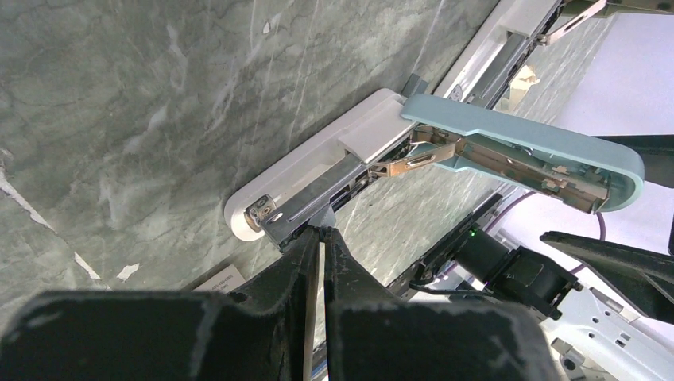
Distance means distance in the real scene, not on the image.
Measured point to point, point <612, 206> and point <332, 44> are 5.1 inches apart.
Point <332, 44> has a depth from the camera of 5.4 inches.
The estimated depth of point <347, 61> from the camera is 5.9 inches.
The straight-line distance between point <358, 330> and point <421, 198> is 11.6 inches.
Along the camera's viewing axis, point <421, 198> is 12.5 inches out.
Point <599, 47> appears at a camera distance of 18.0 inches.
